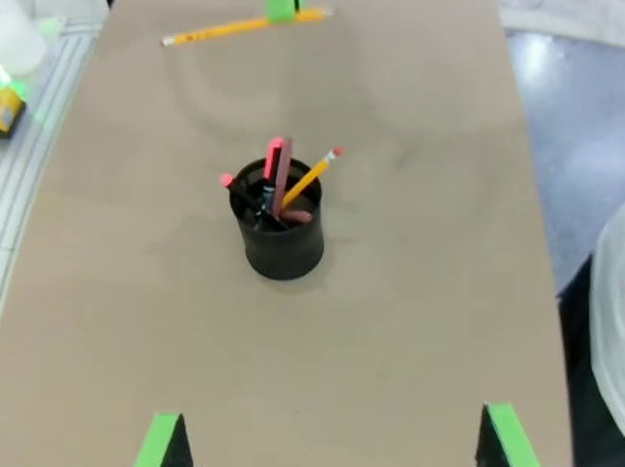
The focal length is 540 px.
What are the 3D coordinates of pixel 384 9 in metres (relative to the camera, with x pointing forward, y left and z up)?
(0.755, -0.104, 0.333)

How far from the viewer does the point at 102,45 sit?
0.743 meters

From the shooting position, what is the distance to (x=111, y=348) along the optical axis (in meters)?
0.518

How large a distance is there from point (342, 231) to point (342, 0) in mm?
398

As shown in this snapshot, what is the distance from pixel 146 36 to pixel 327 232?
428mm

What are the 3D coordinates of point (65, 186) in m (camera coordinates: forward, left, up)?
(0.618, 0.302, 0.061)

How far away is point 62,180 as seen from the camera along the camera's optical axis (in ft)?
2.045

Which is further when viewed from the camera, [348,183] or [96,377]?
[348,183]

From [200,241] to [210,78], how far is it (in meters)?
0.246

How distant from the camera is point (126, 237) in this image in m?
0.581

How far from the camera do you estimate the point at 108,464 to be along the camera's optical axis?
46.0cm

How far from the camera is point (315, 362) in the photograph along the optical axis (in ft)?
1.656

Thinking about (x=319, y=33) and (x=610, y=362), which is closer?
(x=610, y=362)

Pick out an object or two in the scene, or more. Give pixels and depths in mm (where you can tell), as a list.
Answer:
- held pencil (237, 29)
- holder (281, 228): 508 mm

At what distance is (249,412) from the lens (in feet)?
1.584

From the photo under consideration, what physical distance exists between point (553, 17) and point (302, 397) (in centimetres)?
233.1

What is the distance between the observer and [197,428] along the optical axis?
0.477 m

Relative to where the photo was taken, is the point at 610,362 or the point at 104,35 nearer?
the point at 610,362
